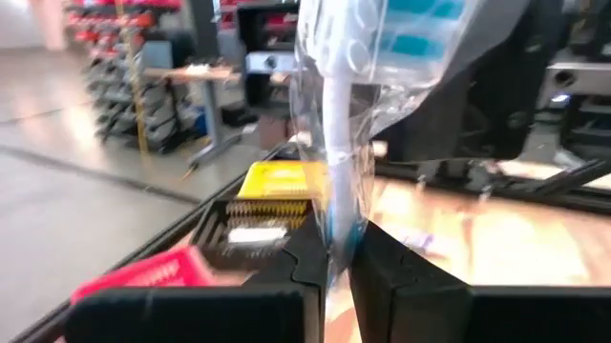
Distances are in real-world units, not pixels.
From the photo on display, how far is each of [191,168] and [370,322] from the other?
2.731m

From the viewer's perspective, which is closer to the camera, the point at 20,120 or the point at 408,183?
the point at 408,183

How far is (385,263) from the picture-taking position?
0.223 ft

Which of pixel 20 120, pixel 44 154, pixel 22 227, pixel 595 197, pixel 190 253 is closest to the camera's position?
pixel 190 253

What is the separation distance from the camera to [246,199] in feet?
1.483

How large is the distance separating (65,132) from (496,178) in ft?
13.528

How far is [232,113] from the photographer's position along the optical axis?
11.077ft

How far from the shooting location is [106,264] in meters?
1.598

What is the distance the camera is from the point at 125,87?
2697 mm

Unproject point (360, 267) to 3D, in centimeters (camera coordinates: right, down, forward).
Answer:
(1.3, 2.4, 8.0)

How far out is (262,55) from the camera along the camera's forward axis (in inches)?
6.27

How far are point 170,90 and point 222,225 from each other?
8.973ft

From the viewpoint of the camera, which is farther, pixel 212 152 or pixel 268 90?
pixel 212 152

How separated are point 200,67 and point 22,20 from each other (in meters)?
3.764

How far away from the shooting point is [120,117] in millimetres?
2906

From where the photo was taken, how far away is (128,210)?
2.063 m

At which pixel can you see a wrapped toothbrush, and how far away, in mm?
(336, 125), 74 mm

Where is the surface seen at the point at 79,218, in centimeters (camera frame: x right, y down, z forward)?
(-147.6, 28.6, 197.7)
